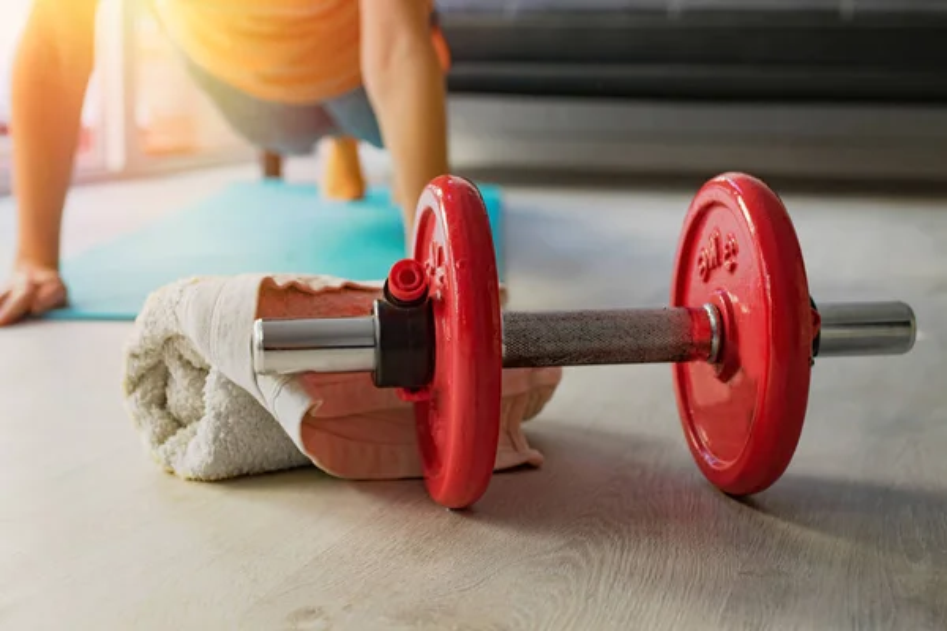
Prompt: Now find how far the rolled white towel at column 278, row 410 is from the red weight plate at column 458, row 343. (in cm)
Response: 15.0 cm

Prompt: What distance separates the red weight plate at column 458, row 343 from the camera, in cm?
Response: 78.8 cm

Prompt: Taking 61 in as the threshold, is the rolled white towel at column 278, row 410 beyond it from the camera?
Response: no

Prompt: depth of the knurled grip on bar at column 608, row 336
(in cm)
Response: 85.9 cm

